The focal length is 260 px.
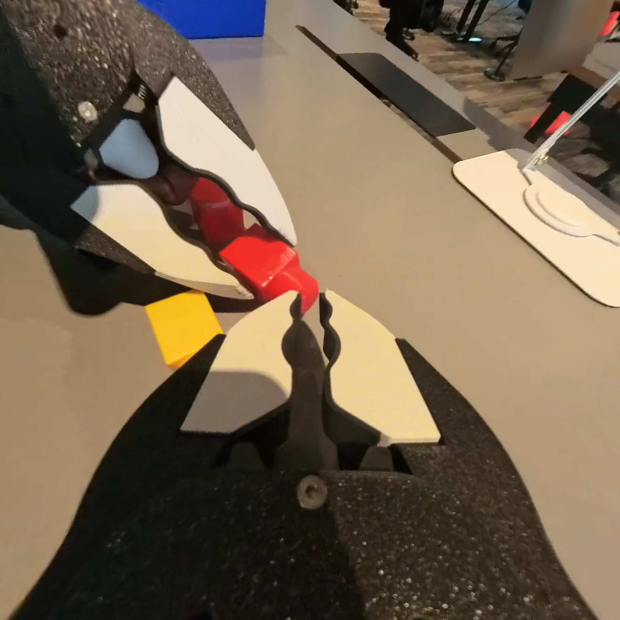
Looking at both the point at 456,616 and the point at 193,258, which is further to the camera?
the point at 193,258

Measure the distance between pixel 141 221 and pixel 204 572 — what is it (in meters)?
0.13

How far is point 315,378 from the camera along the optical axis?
0.561 ft

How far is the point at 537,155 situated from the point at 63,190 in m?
0.46

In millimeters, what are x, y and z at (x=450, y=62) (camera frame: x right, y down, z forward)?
(1601, -2808, 2955)

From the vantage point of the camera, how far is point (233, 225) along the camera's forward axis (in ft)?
0.67

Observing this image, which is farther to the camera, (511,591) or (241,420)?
(241,420)

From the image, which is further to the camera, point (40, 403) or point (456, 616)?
point (40, 403)

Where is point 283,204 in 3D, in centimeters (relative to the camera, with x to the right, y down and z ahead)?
(-1.6, -6.1, 15.0)

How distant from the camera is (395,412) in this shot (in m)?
0.07

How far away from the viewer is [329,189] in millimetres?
269

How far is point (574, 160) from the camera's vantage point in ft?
7.25

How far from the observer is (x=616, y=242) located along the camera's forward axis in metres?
0.29

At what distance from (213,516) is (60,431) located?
14.9 cm

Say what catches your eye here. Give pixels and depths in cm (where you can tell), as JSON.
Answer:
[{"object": "black strip", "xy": [402, 90], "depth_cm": 41.5}, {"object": "red block", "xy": [261, 265], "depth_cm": 15.2}, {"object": "clear stand", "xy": [523, 208]}]

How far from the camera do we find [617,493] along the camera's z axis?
0.16 metres

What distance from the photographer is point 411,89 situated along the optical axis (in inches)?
16.63

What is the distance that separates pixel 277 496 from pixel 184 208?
0.24 meters
